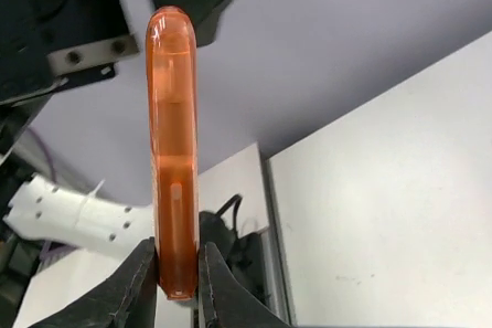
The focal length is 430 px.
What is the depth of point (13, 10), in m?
0.166
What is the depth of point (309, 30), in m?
0.598
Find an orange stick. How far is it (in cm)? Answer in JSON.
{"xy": [173, 144], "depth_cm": 12.0}
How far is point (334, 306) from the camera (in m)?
0.435
